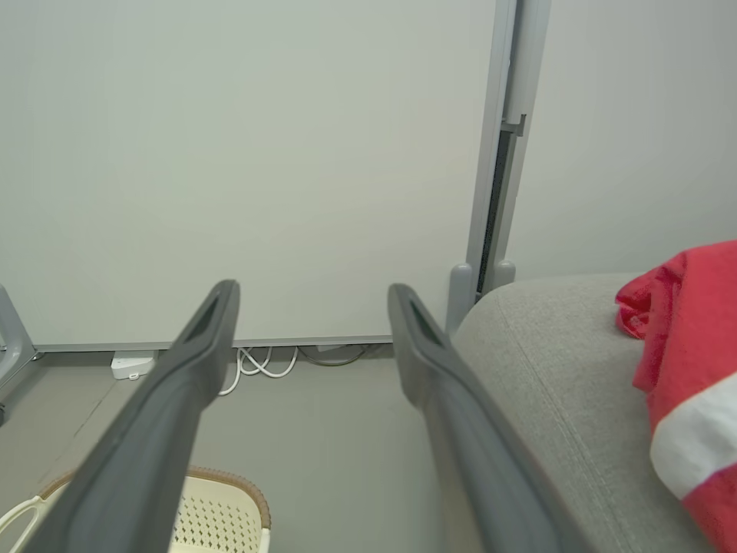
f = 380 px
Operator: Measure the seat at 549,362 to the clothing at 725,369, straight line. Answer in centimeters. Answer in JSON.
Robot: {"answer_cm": 15}
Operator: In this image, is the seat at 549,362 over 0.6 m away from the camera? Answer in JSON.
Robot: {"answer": false}
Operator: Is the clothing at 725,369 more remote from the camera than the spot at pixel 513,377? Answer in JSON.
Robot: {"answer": false}
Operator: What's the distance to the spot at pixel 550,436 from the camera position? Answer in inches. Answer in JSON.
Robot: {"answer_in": 12}
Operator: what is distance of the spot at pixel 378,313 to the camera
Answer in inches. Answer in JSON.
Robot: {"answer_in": 30}
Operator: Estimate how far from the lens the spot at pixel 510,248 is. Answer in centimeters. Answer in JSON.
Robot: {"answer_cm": 73}
